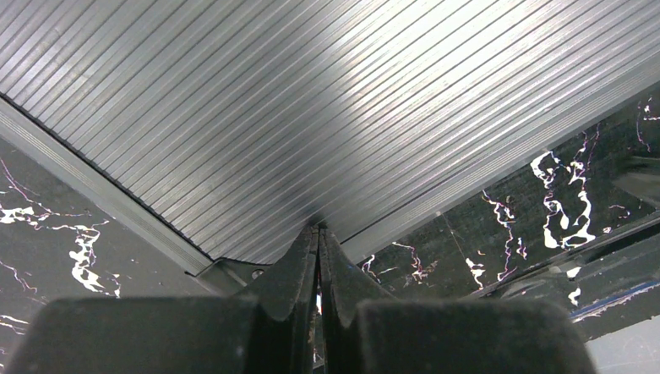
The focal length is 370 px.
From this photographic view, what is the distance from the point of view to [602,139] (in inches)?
10.06

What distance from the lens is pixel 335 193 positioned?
13.8cm

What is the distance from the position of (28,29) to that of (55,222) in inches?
7.47

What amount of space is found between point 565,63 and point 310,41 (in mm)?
83

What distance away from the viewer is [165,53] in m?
0.109

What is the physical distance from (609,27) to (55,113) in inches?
7.00

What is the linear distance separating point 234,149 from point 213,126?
0.010m

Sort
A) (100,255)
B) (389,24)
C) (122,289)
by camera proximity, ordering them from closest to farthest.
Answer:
1. (389,24)
2. (100,255)
3. (122,289)

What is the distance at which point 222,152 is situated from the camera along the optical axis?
12.7 centimetres

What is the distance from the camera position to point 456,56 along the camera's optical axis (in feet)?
0.379

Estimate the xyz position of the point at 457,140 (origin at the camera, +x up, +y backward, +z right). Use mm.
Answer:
(17, -130, 45)

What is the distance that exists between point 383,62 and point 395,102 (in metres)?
0.014

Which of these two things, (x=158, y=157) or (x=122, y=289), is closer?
(x=158, y=157)

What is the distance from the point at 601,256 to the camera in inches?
12.67

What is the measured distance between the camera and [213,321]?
32 millimetres

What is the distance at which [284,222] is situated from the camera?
143mm

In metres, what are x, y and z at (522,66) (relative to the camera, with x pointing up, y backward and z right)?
(0.039, -0.118, 0.062)

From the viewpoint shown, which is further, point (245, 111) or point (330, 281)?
point (245, 111)

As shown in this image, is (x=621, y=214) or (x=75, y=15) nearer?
(x=75, y=15)

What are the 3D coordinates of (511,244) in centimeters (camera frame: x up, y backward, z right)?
(-4.7, -30.1, 14.9)

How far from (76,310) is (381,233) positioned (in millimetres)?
124

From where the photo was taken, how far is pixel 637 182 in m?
0.156

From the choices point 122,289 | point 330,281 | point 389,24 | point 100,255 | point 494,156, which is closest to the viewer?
point 330,281
